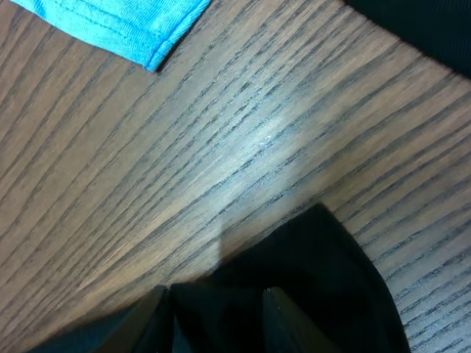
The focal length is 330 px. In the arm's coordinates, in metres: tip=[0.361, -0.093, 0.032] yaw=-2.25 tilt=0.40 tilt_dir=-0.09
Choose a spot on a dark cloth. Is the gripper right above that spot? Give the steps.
Dark cloth: pixel (308, 260)
Where the gripper would land: (239, 260)
Error right in the picture: about 0.027 m
Error up in the picture: about 0.003 m
Picture right, in the arm's axes = (cos(yaw), sin(yaw)) = (cos(-2.25), sin(-2.25)) = (-0.628, -0.778)
Picture up, in the arm's axes = (-sin(yaw), cos(yaw)) = (0.778, -0.628)
Move = error right * picture right + error up * picture up = 0.027 * (-0.628, -0.778) + 0.003 * (0.778, -0.628) = (-0.015, -0.023) m
New position = tip + move = (0.361, -0.093) + (-0.015, -0.023) = (0.346, -0.116) m
Distance to move = sqrt((-0.015)^2 + (-0.023)^2) = 0.027 m
Lined up (within 0.02 m)? 0.027 >= 0.02, so no
